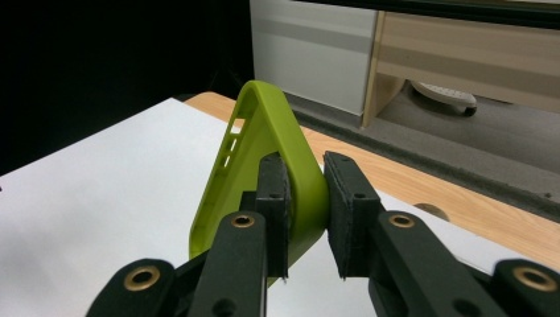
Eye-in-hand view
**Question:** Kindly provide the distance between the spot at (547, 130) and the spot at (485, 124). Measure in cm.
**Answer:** about 29.4 cm

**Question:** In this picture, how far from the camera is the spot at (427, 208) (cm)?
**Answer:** about 39.0 cm

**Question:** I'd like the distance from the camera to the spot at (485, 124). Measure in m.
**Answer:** about 1.579 m

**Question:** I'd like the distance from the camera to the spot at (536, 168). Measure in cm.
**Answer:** about 129.8 cm

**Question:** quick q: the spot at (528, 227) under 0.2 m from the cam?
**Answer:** no

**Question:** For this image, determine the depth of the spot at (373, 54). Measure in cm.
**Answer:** about 135.1 cm

